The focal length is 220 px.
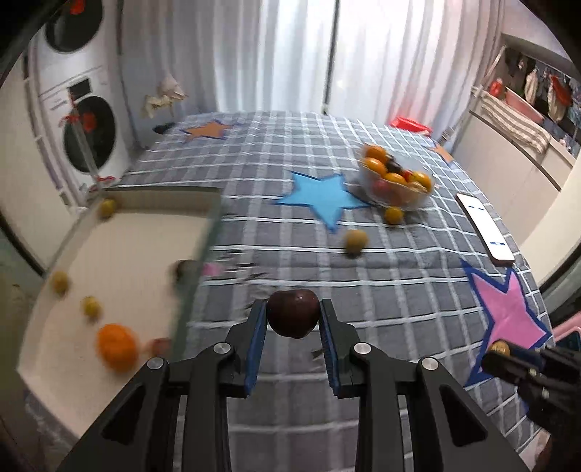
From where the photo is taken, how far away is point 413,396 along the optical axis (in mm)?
58

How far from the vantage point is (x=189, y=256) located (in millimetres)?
216

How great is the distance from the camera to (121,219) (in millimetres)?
243

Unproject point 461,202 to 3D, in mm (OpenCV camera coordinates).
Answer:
(308, -84, 316)

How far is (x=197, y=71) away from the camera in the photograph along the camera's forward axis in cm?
109.2

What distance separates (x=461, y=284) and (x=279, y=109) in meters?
1.547

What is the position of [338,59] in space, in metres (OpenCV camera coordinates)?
(0.300, -1.234, 1.058)

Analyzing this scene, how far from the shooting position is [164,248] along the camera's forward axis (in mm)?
219

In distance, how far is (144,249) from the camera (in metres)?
0.216

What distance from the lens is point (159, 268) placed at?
0.203 metres

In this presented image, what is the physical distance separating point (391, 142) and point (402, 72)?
1.292 meters

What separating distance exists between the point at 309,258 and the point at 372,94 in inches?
62.26

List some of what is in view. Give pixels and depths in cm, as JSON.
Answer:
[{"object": "dark red plum", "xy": [292, 317], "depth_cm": 10.7}, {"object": "white tray", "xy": [120, 232], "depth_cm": 22.9}, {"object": "yellow fruit", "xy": [356, 240], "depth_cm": 22.1}]

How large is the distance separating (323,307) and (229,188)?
0.238 meters

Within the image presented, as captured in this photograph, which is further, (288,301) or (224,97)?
(224,97)

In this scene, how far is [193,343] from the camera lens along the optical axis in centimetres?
16.1

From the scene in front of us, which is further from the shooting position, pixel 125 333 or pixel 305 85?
pixel 305 85

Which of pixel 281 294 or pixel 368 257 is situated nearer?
pixel 281 294
